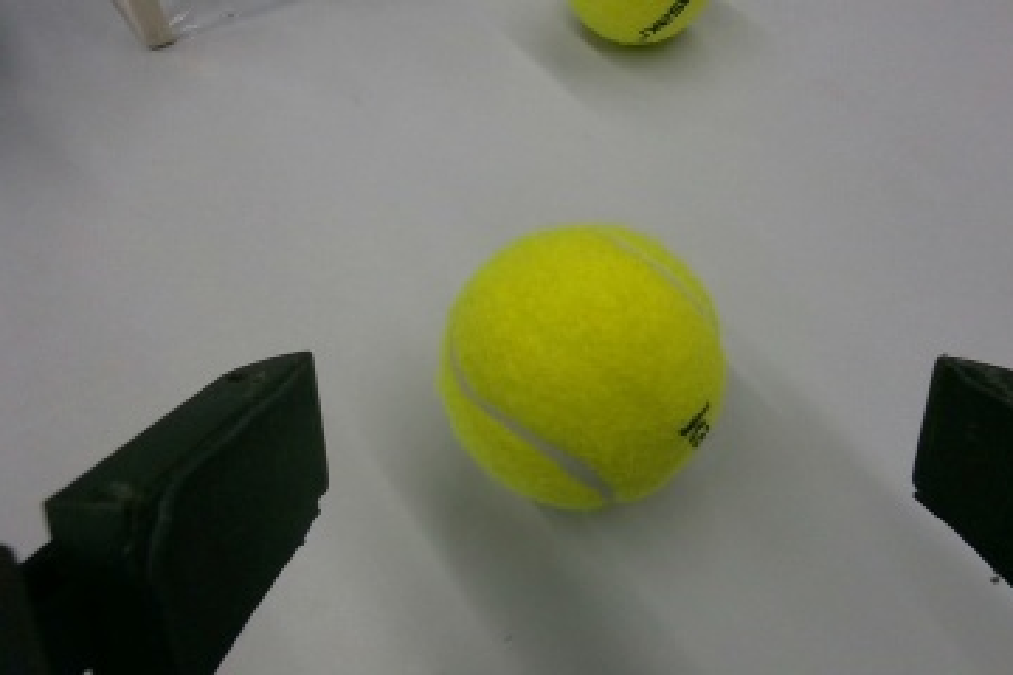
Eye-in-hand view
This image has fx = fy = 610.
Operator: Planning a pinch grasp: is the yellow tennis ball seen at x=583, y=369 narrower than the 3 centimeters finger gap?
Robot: no
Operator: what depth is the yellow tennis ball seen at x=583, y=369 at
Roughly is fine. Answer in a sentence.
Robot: The distance between the camera and the yellow tennis ball seen at x=583, y=369 comes out to 11 centimeters.
